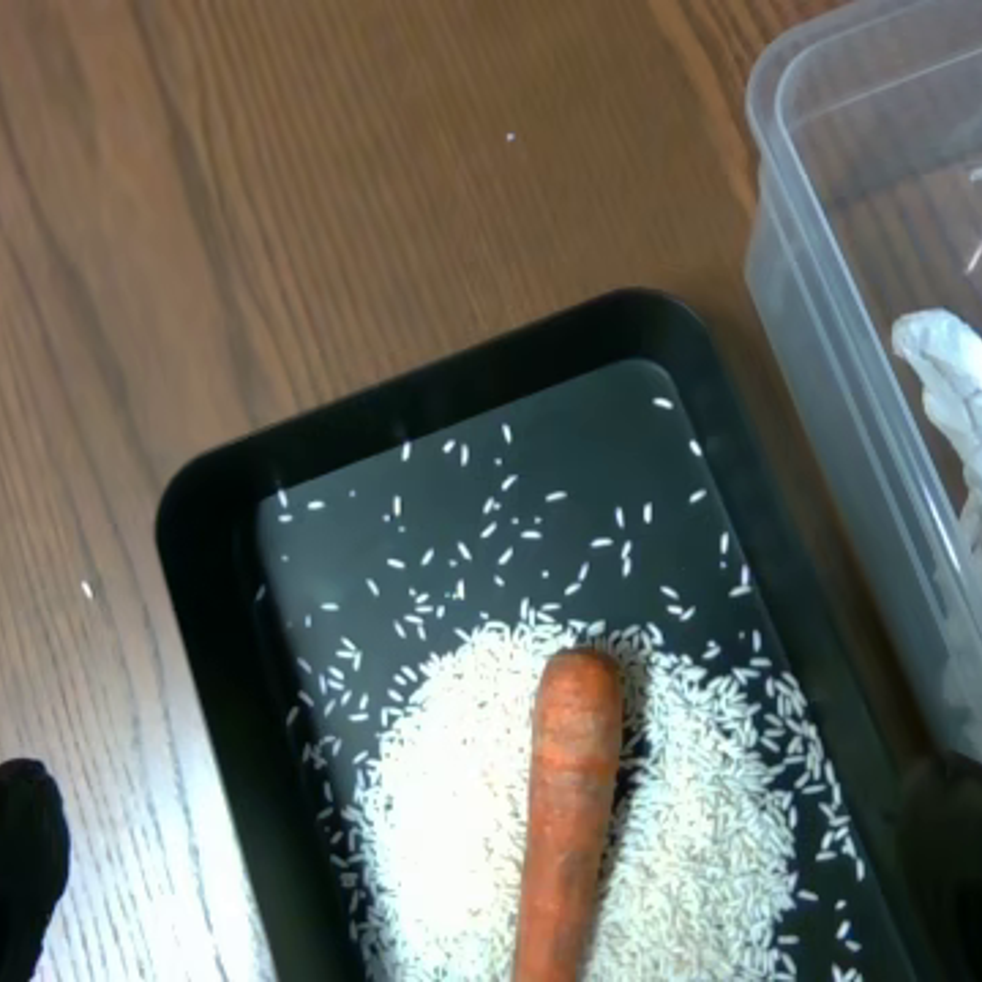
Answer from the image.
From the fingertips, how far forward (along the gripper axis) is the carrot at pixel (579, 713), in centimetres? Tell me briefly.
13.9 centimeters.
Let me know the depth of the black tray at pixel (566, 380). [centimetres] Tell me briefly.
It's 31.0 centimeters away.
State the lateral offset of the carrot with respect to the gripper tips. [centimetres] Tell me briefly.
Approximately 3.2 centimeters right.
lateral delta fingertips to the black tray
[centimetres] Tell me briefly.
Just about 3.3 centimeters right.
